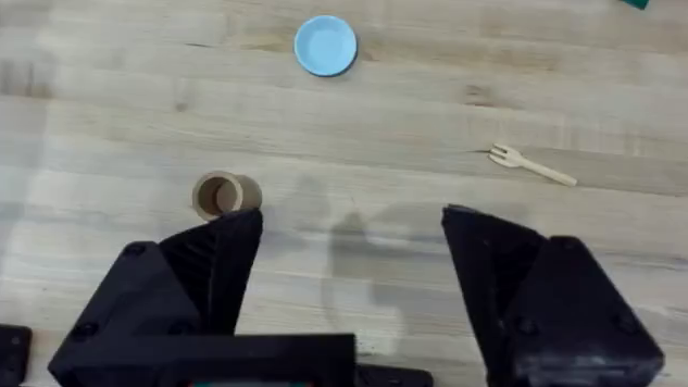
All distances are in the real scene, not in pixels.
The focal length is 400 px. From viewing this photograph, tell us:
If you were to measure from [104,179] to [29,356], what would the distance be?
0.233 metres

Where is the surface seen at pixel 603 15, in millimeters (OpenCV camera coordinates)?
(338, -232, 510)

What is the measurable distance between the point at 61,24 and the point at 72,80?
0.078 m

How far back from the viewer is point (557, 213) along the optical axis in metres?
0.495

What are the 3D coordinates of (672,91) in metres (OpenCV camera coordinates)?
(0.421, -0.131, 0.502)

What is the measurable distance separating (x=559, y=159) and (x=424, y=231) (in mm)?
194

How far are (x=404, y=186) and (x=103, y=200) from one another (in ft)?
1.251

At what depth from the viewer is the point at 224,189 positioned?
47.9cm

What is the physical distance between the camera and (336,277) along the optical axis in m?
0.495

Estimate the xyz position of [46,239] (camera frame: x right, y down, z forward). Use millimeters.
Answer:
(-375, 58, 506)

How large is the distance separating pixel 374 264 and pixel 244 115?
0.251m

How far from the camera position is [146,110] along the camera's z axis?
0.514 metres

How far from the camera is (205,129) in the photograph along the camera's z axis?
51.0cm

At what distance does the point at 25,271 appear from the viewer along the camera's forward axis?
50.4cm

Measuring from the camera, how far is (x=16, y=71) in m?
0.520

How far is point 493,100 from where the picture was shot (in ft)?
1.658

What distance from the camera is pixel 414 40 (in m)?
0.512

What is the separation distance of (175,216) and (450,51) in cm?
41.0
